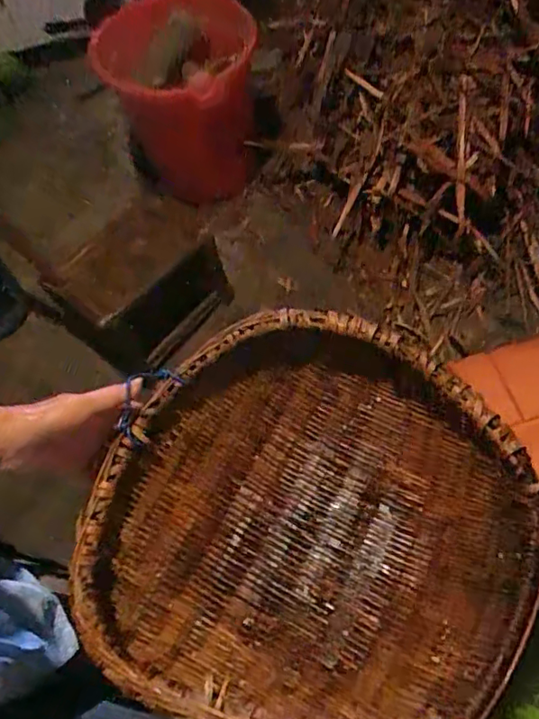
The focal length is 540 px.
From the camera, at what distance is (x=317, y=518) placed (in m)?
0.558

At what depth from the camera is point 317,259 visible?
59.93 inches

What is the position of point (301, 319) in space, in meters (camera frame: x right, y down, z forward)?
(0.032, -0.040, 0.531)

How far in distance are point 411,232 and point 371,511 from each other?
96.8 cm

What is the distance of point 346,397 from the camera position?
585 millimetres

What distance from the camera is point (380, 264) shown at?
56.99 inches

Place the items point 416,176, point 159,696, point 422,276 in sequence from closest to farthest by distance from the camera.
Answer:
point 159,696, point 416,176, point 422,276

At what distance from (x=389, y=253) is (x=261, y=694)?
1.160 m

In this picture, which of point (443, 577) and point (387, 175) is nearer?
point (443, 577)

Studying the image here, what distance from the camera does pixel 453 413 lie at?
0.523m

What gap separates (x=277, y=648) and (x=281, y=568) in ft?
0.233

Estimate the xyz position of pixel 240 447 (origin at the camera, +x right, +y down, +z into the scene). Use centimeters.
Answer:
(-3.0, 9.3, 57.1)

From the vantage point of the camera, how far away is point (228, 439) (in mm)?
568

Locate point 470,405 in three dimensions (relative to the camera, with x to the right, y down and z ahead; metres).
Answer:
(0.181, 0.042, 0.474)

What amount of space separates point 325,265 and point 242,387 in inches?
40.27

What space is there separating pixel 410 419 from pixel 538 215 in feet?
3.072

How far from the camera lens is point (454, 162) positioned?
1158 millimetres

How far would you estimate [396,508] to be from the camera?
543 mm

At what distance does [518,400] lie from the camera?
24.06 inches

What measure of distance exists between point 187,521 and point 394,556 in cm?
20.5

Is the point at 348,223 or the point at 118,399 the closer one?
the point at 118,399

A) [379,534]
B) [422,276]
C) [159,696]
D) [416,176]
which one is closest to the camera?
[159,696]

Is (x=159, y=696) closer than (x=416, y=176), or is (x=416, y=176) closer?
(x=159, y=696)
